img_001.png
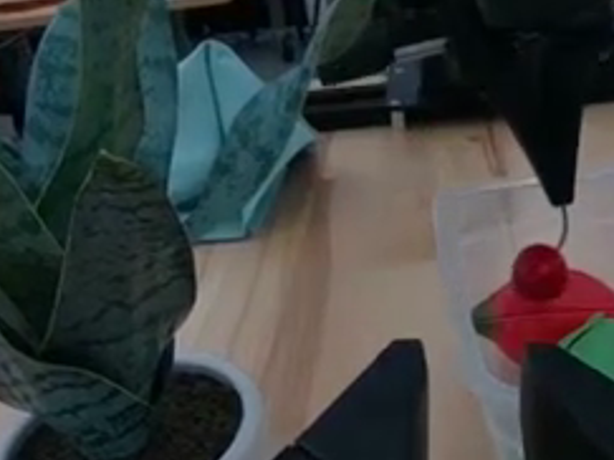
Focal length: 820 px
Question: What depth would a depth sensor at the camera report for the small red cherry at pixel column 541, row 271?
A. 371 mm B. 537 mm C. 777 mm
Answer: A

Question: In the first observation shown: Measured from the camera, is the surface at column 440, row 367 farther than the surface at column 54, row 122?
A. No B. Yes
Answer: B

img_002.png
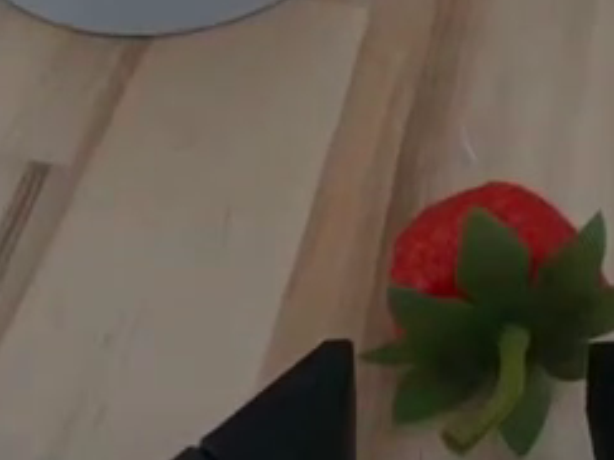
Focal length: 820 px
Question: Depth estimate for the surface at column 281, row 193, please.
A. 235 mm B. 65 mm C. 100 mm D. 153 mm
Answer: D

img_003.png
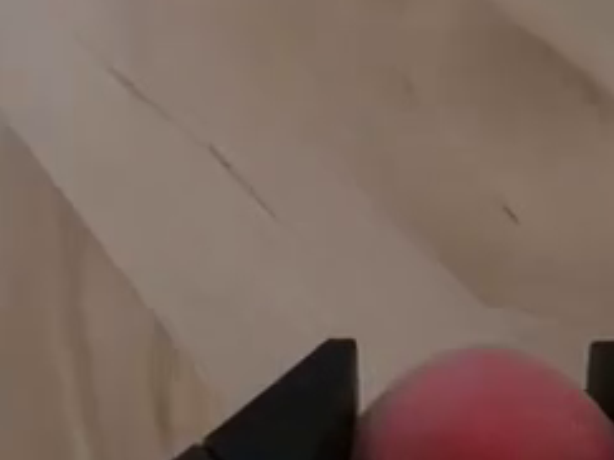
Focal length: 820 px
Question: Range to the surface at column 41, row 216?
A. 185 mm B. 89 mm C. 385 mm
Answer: A

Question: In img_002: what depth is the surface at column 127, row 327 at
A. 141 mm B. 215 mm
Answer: A

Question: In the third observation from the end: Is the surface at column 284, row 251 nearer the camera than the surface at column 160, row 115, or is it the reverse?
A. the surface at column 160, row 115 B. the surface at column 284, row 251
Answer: A

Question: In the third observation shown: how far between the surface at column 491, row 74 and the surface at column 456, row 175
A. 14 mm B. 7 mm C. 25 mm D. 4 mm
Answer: C

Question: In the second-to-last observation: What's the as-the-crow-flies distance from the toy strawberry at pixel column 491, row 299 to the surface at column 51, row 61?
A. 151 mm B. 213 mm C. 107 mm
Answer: C

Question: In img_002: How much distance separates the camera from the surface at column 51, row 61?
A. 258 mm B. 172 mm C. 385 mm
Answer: B

